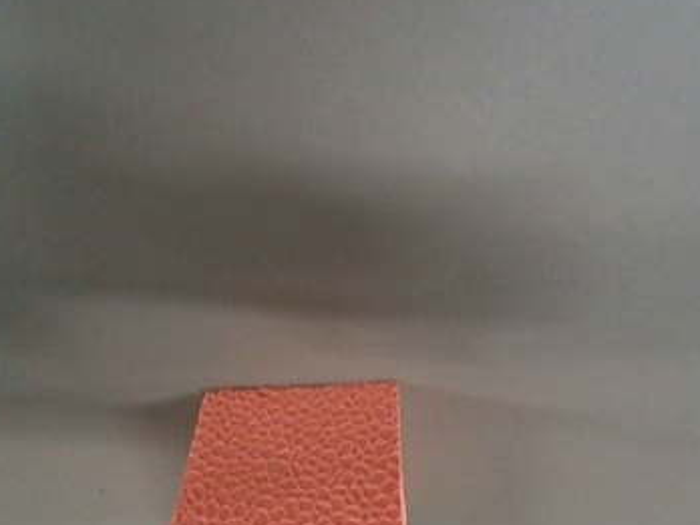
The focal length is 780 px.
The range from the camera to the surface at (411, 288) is 9 inches.
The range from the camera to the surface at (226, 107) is 8 inches.
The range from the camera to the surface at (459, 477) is 11 inches.
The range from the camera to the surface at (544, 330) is 9 inches.
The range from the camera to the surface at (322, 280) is 9 inches.
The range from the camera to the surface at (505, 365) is 9 inches.
